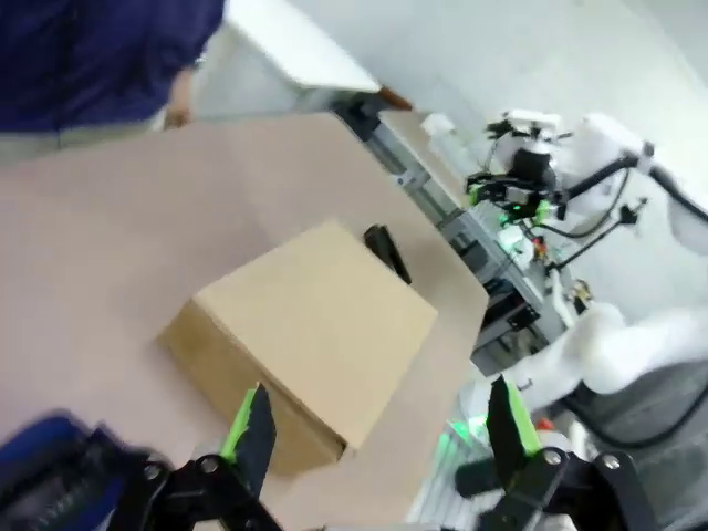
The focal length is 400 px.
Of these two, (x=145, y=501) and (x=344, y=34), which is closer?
(x=145, y=501)

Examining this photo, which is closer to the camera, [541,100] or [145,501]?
[145,501]

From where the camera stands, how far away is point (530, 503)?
0.083 meters

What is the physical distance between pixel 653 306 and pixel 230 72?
12.264 feet

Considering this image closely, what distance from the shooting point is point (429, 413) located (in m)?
0.555

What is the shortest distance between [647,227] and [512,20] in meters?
1.974

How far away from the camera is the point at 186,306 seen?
0.312 meters

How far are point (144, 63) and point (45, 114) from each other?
14.5cm

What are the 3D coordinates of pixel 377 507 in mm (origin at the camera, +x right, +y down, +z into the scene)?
(26, 271, 406)

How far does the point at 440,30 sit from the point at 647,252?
2.497 metres

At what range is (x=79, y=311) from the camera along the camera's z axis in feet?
0.996

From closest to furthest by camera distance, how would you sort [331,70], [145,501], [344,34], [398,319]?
[145,501]
[398,319]
[331,70]
[344,34]

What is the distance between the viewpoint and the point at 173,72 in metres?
0.468

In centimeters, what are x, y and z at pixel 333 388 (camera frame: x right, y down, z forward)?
(-1.8, 9.7, 32.2)

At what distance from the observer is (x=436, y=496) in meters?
0.660

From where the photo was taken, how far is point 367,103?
291.9cm

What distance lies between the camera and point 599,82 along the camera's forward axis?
2.408 metres

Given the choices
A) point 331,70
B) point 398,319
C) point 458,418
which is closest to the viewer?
point 398,319

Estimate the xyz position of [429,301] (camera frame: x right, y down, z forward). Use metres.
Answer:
(0.137, 0.055, 0.726)

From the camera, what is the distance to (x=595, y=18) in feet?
7.193

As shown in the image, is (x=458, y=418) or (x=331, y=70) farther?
(x=331, y=70)

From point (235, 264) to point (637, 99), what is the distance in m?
3.228

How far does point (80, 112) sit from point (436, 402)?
0.652 metres
